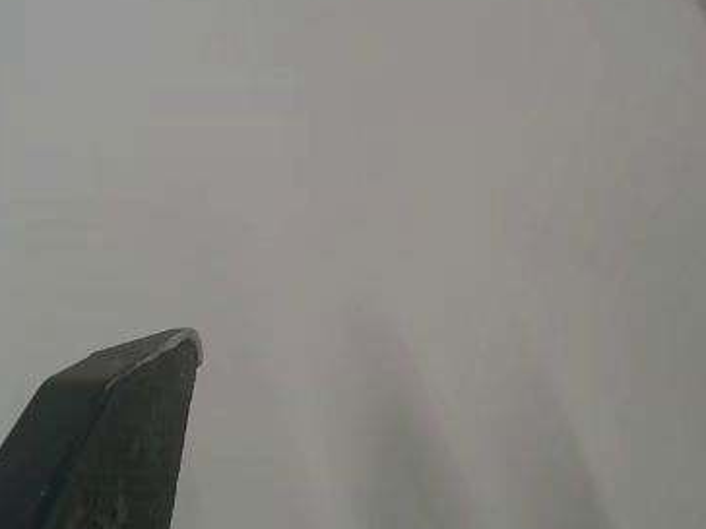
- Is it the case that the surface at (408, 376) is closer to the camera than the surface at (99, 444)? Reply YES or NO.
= NO
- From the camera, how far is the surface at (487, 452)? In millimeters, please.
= 152
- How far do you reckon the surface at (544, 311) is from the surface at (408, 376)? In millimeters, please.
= 32
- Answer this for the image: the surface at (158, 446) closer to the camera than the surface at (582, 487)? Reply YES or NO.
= YES
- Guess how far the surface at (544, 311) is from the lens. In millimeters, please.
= 159
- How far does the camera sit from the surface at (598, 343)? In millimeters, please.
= 153
